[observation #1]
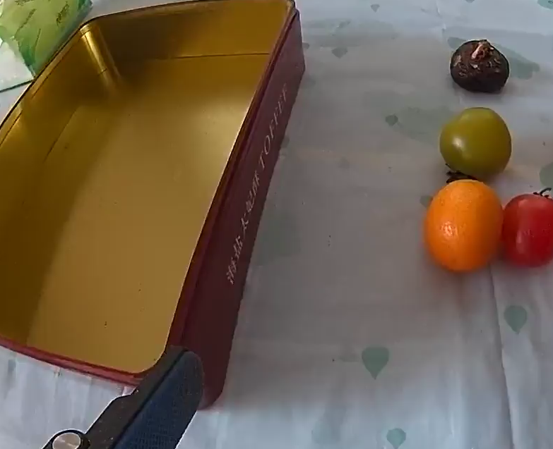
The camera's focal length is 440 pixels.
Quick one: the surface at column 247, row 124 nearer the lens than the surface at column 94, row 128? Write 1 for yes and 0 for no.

1

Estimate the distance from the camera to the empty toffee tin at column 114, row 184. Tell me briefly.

Maybe 0.253 metres.

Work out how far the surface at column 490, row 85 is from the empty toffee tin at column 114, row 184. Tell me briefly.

Approximately 0.239 metres.

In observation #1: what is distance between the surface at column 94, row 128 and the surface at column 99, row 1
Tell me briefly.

Around 0.248 metres, point to point.

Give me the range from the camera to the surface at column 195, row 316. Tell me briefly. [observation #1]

Its depth is about 0.149 metres.

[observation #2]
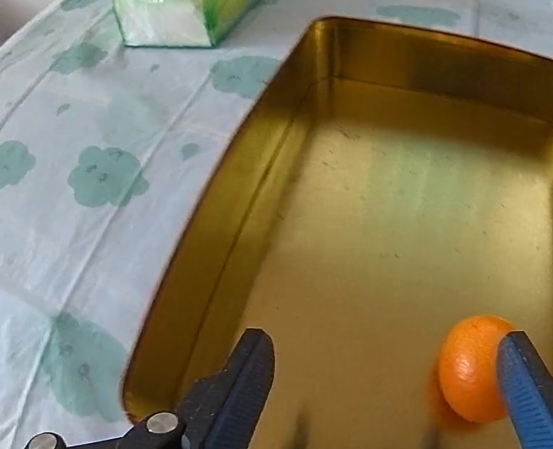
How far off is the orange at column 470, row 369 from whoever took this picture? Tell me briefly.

That's 0.139 metres.

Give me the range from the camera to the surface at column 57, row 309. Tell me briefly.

Looks like 0.209 metres.

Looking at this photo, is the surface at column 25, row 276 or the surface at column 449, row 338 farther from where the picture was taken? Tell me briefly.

the surface at column 25, row 276

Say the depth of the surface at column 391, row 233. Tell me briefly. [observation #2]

Somewhere near 0.205 metres.

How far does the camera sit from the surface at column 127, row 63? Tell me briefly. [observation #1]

It's about 0.310 metres away.

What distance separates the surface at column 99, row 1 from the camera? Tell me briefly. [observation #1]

Estimated at 0.431 metres.

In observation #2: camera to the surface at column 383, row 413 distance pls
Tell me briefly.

It's about 0.159 metres away.

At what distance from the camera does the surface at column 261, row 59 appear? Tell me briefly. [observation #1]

It's roughly 0.293 metres from the lens.

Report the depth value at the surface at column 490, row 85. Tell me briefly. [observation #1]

About 0.235 metres.

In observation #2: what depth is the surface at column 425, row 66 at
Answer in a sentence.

The camera is 0.241 metres from the surface at column 425, row 66.

